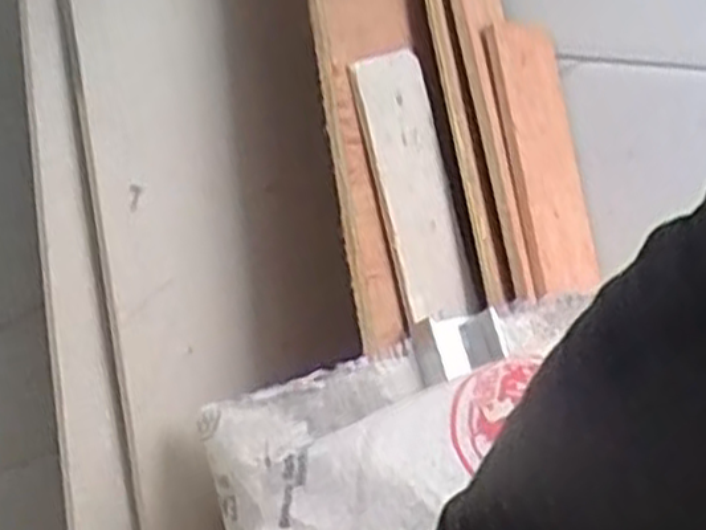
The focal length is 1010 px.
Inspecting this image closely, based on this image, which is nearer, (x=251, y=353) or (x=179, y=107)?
(x=179, y=107)

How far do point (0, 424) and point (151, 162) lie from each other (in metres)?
0.223

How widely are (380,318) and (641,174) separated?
224 millimetres

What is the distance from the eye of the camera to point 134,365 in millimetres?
470

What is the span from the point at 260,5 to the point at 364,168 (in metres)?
0.143

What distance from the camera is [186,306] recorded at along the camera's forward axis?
52.0 cm

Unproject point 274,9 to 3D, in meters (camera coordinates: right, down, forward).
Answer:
(-0.048, -0.157, 0.619)

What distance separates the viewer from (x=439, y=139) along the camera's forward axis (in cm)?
59.5

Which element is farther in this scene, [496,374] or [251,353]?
[251,353]

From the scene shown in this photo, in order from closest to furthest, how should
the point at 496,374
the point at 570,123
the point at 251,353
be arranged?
the point at 496,374 → the point at 251,353 → the point at 570,123

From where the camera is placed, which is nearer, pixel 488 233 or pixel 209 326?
pixel 209 326

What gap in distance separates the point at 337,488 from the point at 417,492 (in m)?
0.031

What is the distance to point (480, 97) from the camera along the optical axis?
1.949ft

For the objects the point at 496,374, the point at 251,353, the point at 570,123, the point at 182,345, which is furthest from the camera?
the point at 570,123

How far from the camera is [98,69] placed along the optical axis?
44.4cm

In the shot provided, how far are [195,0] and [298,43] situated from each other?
5.91 inches

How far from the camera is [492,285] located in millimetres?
592

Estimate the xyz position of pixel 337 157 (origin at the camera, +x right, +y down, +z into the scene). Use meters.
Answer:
(-0.008, -0.054, 0.505)

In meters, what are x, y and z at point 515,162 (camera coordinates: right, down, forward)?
(0.098, -0.062, 0.608)

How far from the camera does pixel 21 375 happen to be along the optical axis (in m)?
0.628

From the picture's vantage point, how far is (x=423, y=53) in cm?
60.5

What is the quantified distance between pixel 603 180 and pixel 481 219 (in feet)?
0.345

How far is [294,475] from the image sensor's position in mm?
381
